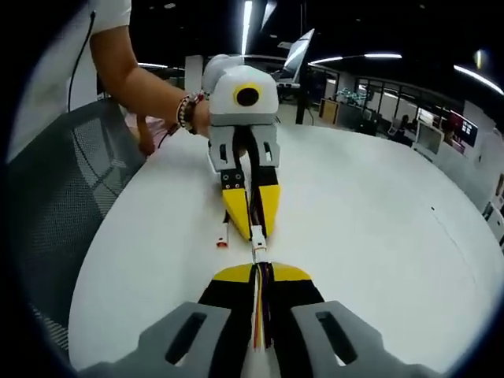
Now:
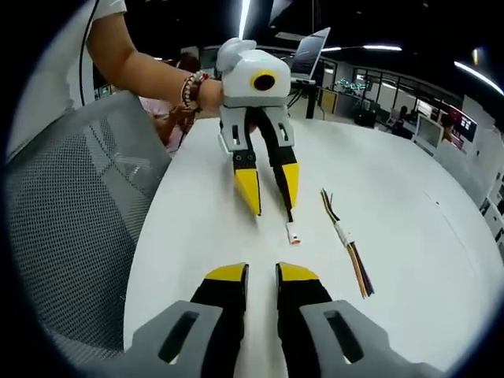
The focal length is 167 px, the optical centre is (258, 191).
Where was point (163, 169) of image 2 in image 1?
[136, 169]
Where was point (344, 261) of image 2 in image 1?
hidden
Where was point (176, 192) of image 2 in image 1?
[138, 191]
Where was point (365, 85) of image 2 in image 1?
[366, 95]
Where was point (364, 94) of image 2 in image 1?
[365, 103]
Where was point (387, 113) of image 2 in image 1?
[388, 122]
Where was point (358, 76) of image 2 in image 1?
[360, 86]
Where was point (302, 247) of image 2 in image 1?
[231, 251]
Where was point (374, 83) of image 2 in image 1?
[375, 92]
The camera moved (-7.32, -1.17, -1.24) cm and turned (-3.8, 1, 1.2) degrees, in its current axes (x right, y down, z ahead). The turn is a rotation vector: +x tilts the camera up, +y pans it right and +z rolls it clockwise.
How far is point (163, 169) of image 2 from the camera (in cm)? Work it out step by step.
Match in image 1: (136, 169)
Lens distortion: too large to triangulate
Estimated depth ≈ 27.4 cm
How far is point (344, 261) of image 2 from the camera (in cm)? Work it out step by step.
Match in image 1: hidden, so can't triangulate
Estimated depth ≈ 14.9 cm
